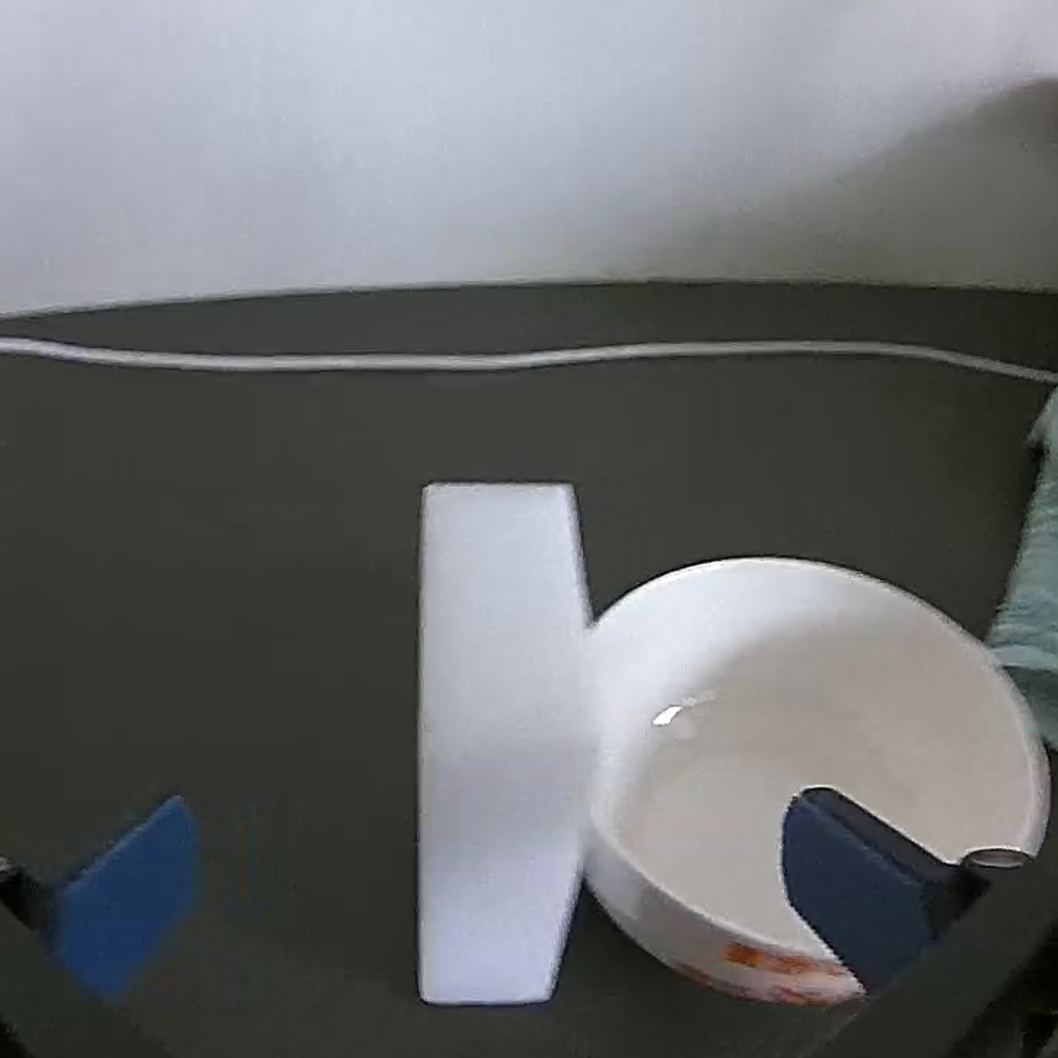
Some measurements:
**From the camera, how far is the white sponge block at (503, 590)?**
About 19.5 cm.

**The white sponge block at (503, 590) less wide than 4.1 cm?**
Yes.

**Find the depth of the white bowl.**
About 26.0 cm.

